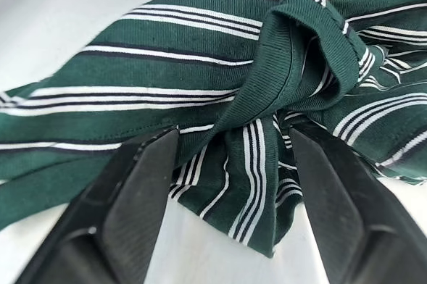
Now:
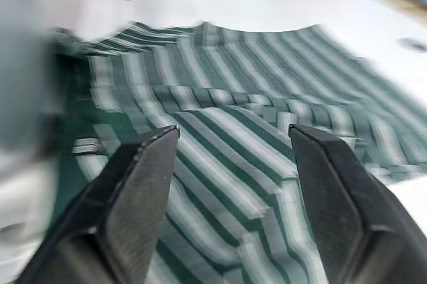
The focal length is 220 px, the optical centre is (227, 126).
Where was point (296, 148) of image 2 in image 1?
on the gripper
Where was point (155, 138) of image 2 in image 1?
on the gripper
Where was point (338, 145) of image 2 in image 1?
on the gripper
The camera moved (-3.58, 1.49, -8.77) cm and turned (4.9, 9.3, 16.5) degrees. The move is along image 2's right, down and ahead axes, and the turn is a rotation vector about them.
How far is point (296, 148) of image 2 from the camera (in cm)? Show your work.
Same point in image 1: it moves with the camera, so can't triangulate
Depth ≈ 9.4 cm
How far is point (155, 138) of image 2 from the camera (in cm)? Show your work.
Same point in image 1: it moves with the camera, so can't triangulate
Depth ≈ 7.9 cm
